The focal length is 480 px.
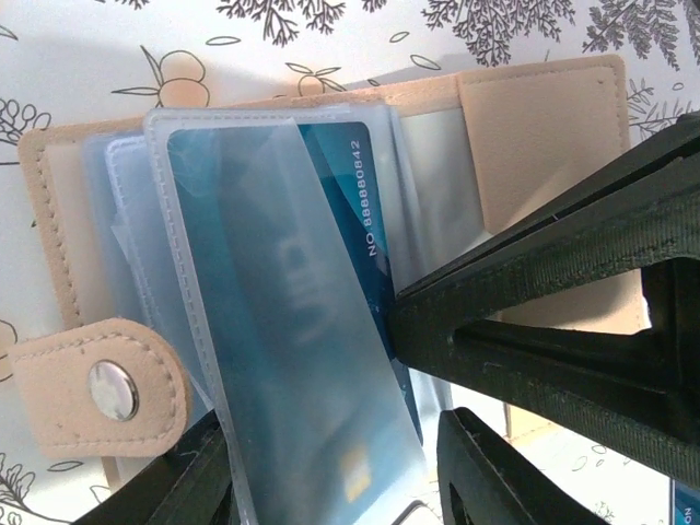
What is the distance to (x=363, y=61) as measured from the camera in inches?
4.72

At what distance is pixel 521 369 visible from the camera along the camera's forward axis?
0.344ft

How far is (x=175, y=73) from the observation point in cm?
10.5

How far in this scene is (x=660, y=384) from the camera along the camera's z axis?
10.2 cm

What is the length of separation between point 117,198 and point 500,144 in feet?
0.327

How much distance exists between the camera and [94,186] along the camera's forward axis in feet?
0.325

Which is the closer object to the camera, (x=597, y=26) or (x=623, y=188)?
(x=623, y=188)

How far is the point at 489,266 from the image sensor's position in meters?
0.100

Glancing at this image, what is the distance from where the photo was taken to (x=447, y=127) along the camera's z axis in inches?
5.09

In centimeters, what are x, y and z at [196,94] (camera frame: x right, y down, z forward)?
(-3.5, -3.8, 10.6)

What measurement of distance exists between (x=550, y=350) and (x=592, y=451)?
0.217ft

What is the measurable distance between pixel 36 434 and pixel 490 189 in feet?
0.404

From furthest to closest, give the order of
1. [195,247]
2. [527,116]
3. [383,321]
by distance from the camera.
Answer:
[527,116], [383,321], [195,247]

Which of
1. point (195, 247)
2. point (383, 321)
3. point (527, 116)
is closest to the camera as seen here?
point (195, 247)

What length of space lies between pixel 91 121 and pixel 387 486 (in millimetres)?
109

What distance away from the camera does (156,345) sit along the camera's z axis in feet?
0.237

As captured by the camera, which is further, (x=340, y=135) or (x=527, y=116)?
(x=527, y=116)

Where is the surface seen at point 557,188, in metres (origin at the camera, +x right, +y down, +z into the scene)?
(0.061, -0.022, 0.141)

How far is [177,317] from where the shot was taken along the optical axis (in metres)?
0.096

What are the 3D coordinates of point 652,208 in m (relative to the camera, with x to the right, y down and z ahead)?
(0.050, -0.009, 0.079)

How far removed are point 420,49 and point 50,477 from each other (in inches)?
5.33

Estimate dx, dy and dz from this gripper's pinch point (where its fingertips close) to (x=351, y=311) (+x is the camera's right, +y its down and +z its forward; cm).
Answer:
(0.1, -2.3, 1.2)

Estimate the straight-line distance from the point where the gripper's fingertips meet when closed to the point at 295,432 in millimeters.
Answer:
11

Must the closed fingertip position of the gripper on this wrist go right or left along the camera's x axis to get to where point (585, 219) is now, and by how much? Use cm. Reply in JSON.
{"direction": "right", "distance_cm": 4.5}

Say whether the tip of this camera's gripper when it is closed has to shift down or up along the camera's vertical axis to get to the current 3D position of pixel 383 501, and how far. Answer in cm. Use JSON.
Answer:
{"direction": "down", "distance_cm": 2.5}
